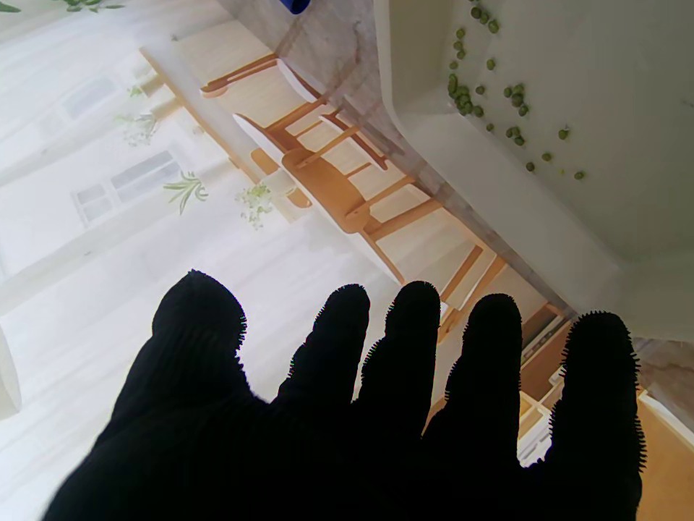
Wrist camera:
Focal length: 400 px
* **the surface at x=423, y=227 depth from viewpoint:** 20.5 in
* **depth order the surface at x=677, y=417 vs the surface at x=183, y=168 - farther:** The surface at x=183, y=168
* **the surface at x=80, y=92 depth estimate:** 28.4 in
* **the surface at x=573, y=226 vs the surface at x=441, y=215 farther:** The surface at x=441, y=215
* **estimated depth of the surface at x=662, y=494:** 13.9 in
